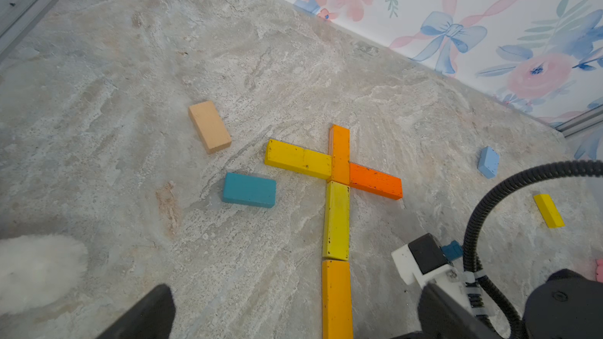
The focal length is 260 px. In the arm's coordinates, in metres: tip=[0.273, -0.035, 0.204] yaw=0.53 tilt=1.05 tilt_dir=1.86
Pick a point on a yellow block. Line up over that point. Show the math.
Yellow block: at (336, 220)
Spot straight below the gripper: (225, 304)
Gap right in the image ≈ 0.121 m
Gap up in the image ≈ 0.083 m
Image right, in the arm's axes = (cos(yaw), sin(yaw)) = (cos(0.53), sin(0.53)) = (0.863, 0.506)
Image up, in the arm's axes = (-sin(yaw), cos(yaw)) = (-0.506, 0.863)
Move = gap right × image right + gap up × image up = 0.121 × (0.863, 0.506) + 0.083 × (-0.506, 0.863) = (0.062, 0.133) m
Target = tip + move = (0.273, -0.035) + (0.062, 0.133) = (0.335, 0.098) m
Length of the move = √(0.062² + 0.133²) = 0.147 m
Lined up to begin with (within 0.02 m)? 0.147 ≥ 0.02, so no
